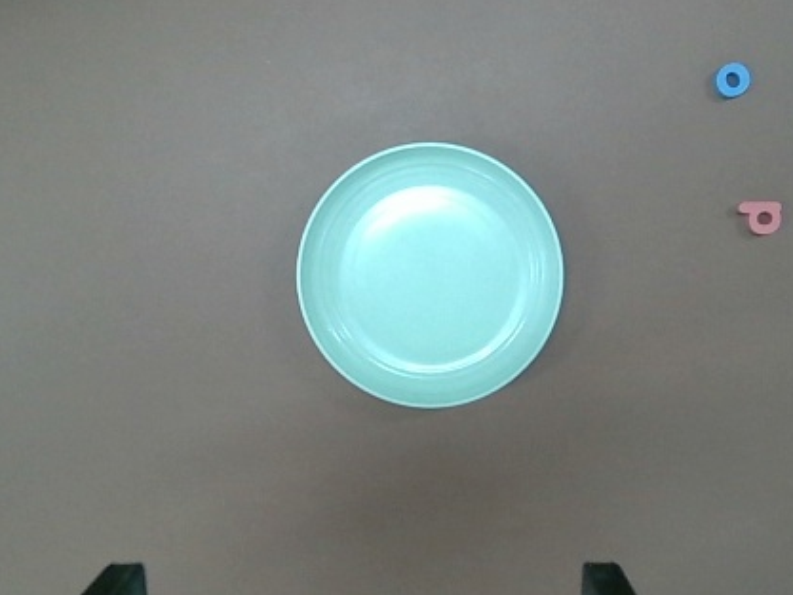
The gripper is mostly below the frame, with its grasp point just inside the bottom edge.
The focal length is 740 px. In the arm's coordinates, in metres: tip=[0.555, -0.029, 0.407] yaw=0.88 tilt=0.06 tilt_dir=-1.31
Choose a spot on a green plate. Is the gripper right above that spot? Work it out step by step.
Green plate: pixel (430, 276)
Where the gripper would land: (416, 311)
Error right in the image: about 0.012 m
Error up in the image: about 0.027 m
Image right, in the arm's axes = (cos(yaw), sin(yaw)) = (cos(0.88), sin(0.88)) = (0.637, 0.771)
Image up, in the arm's axes = (-sin(yaw), cos(yaw)) = (-0.771, 0.637)
Move = error right * image right + error up * image up = 0.012 * (0.637, 0.771) + 0.027 * (-0.771, 0.637) = (-0.013, 0.026) m
New position = tip + move = (0.555, -0.029) + (-0.013, 0.026) = (0.542, -0.003) m
Length of the move = sqrt((-0.013)^2 + 0.026^2) = 0.029 m
Lined up (within 0.02 m)? 0.029 >= 0.02, so no
